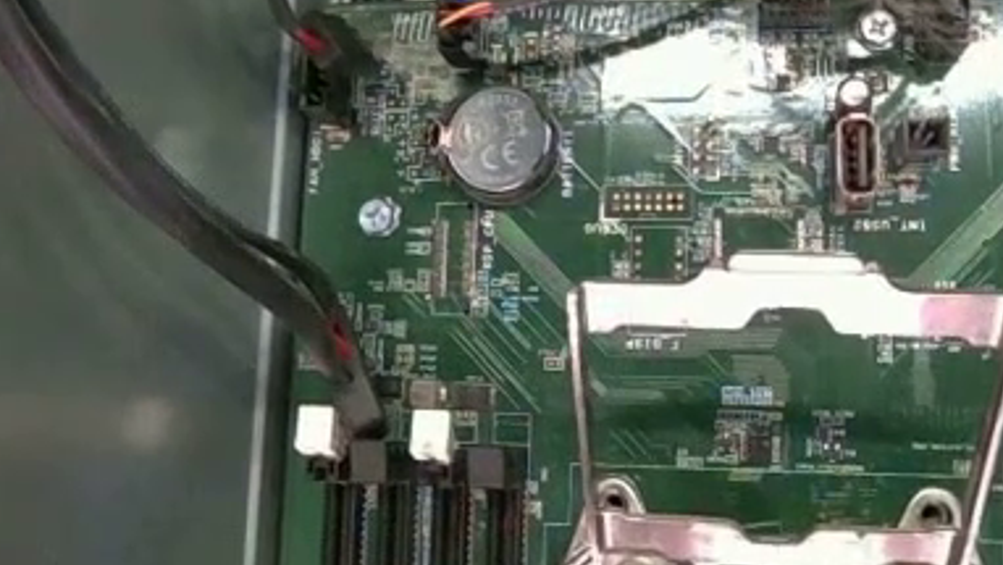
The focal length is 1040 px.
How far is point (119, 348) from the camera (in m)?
0.149
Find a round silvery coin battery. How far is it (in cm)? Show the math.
Location: (502, 137)
Opposite edges: (466, 95), (533, 196)
Size in pixels = sqrt((533 - 466)**2 + (196 - 95)**2) = 121 px
Physical size ~ 2.3 cm
Depth = focal length * physical size / size in pixels = 1040 * 2.3 / 121 = 19.8 cm
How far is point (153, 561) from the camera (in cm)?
15.7
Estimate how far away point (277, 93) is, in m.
0.200
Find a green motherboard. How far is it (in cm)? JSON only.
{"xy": [662, 143], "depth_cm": 19.6}
